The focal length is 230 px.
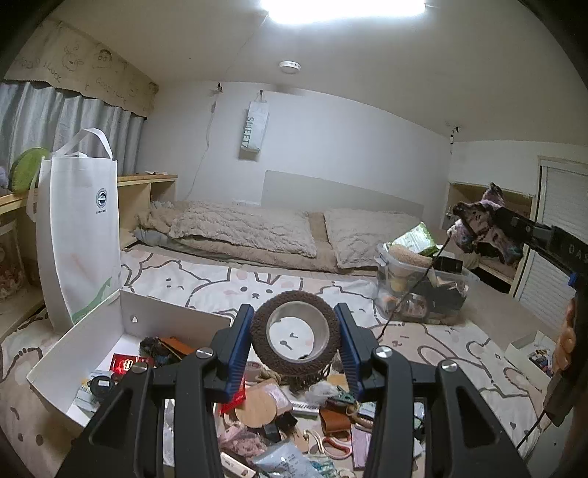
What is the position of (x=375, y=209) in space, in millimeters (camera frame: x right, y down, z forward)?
(555, -287, 1415)

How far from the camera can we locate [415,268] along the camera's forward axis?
59.6 centimetres

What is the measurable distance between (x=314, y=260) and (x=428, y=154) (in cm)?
122.9

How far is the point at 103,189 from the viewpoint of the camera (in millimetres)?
352

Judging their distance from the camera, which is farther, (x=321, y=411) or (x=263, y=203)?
(x=263, y=203)

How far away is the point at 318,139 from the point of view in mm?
1250

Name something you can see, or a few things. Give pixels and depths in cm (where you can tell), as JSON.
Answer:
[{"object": "blanket", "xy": [257, 228], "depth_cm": 101.9}, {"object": "white tote bag", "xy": [76, 235]}, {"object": "open white box", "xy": [110, 342], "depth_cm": 32.4}, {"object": "metal inner band", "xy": [294, 331]}, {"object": "clear plastic container", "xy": [422, 290]}, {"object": "wooden shelf", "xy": [146, 183], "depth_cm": 90.0}]

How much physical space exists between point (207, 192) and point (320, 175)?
2.304ft

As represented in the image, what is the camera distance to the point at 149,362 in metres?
0.324

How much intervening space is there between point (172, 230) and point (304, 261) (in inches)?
23.67

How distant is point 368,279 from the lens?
0.985m

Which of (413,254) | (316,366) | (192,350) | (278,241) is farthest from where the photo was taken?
(278,241)

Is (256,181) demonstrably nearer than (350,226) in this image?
No

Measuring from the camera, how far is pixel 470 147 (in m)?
1.140

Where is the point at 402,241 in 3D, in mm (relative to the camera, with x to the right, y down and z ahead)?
(373, -36, 695)

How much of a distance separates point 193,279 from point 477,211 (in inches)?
29.70

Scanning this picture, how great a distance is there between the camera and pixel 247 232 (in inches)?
38.79

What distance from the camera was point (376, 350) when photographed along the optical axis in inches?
2.92
